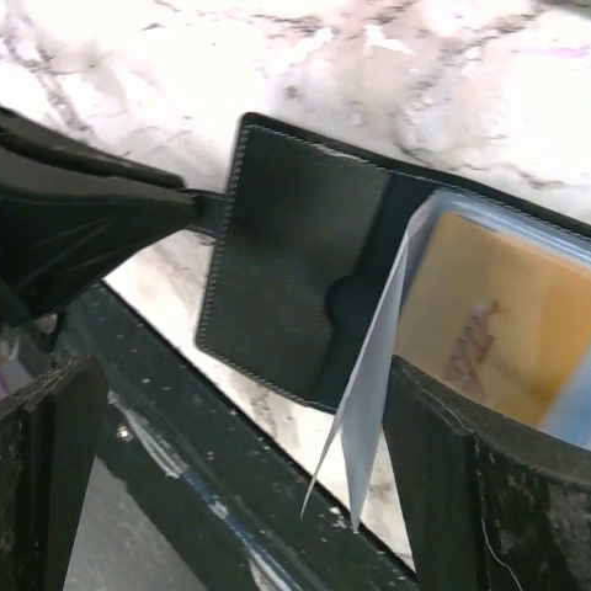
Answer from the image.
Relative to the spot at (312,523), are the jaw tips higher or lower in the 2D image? In the 2D image, the jaw tips appear higher than the spot at (312,523).
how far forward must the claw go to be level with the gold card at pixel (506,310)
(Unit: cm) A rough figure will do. Roughly 2 cm ahead of the tips.
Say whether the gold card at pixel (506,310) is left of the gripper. no
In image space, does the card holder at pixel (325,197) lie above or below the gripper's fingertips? In the shot, the card holder at pixel (325,197) is above the gripper's fingertips.
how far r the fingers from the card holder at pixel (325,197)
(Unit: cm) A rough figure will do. Roughly 7 cm.
